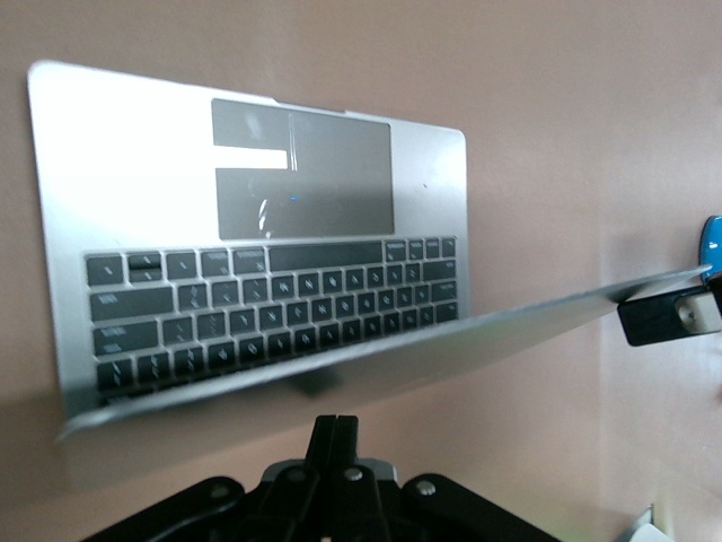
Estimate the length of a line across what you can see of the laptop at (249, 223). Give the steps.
Real span: about 30.6 cm
Edge pixels: (45, 245), (466, 201)
Apparent span = sqrt((466 - 45)^2 + (245 - 201)^2) = 423 px
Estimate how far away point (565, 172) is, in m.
0.495
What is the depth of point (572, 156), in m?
0.502
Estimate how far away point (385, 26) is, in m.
0.333
